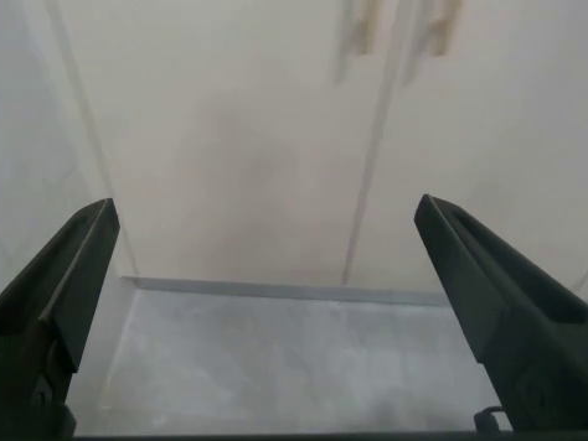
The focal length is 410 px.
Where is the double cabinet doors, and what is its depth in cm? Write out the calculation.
Position in the image: (253, 136)
Edge pixels: (99, 142), (367, 142)
Size in pixels = 367 - 99 = 268 px
Actual size ~ 34.9 cm
Distance from the camera = focal length * actual size / size in pixels = 410 * 34.9 / 268 = 53.4 cm
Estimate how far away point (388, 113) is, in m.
0.455
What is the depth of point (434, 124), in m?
0.458
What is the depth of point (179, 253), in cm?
69.8
